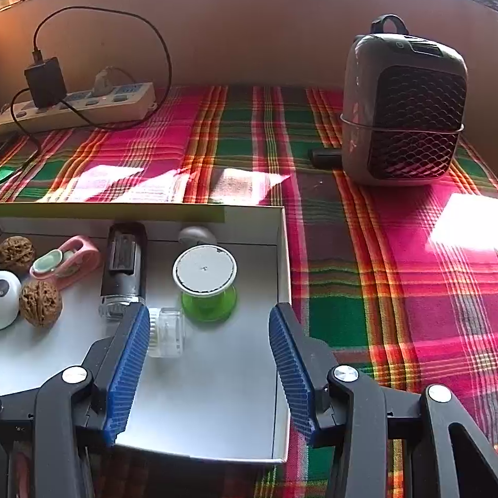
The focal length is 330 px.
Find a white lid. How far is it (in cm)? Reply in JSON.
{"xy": [204, 270], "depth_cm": 17.2}
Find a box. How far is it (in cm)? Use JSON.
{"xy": [215, 401], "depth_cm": 15.0}
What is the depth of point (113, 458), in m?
0.13
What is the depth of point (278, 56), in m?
0.41
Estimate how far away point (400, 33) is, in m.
0.22
